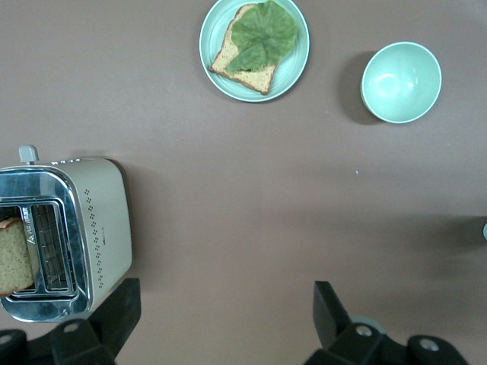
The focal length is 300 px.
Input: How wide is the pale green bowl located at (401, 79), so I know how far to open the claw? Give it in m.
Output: ~0.130 meters
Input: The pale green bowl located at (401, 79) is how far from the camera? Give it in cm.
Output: ~53.8 centimeters
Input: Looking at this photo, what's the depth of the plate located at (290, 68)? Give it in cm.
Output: ~54.9 centimeters
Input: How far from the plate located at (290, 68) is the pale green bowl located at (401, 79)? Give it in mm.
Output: ~205 millimeters
